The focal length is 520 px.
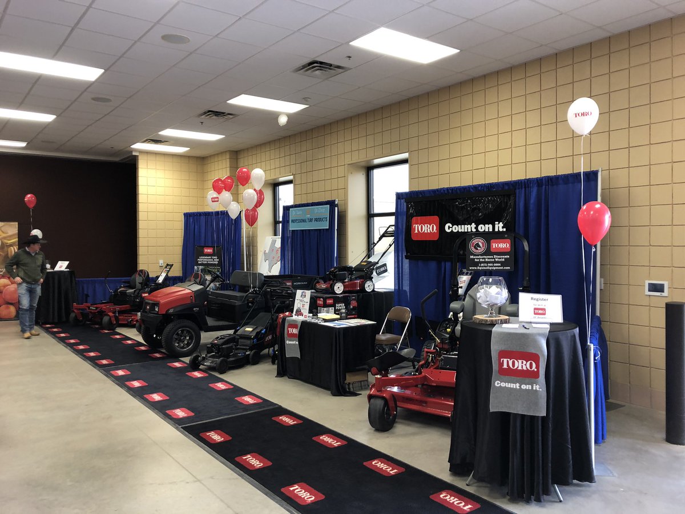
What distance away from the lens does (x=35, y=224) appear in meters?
12.1

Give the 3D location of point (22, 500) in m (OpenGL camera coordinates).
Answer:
(-1.92, -1.46, -3.15)

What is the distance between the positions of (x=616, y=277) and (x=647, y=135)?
1.40 metres

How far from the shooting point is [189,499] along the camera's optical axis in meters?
3.15

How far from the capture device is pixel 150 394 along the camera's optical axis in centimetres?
538

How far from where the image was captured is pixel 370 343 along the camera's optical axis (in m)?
5.54

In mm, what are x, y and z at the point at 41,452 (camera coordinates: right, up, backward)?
(-2233, -1450, -3891)

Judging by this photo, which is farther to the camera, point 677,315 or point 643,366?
point 643,366

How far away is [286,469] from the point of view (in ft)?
11.8

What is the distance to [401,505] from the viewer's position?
306cm

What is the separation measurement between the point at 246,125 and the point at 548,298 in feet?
23.6

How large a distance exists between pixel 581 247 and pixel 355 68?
3315 millimetres

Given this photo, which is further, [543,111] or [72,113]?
[72,113]

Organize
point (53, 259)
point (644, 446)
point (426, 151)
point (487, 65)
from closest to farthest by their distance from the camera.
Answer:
point (644, 446) → point (487, 65) → point (426, 151) → point (53, 259)

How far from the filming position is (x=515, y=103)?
622 centimetres

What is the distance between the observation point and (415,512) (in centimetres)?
298

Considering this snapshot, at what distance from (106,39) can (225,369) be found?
3848 millimetres

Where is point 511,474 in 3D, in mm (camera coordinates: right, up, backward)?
(979, -1264, -3045)

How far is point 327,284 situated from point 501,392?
171 inches

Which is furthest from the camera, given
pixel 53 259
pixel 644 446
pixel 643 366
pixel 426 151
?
pixel 53 259

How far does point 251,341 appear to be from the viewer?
21.8ft

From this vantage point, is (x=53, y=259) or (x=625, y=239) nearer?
(x=625, y=239)

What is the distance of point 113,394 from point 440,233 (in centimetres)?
424
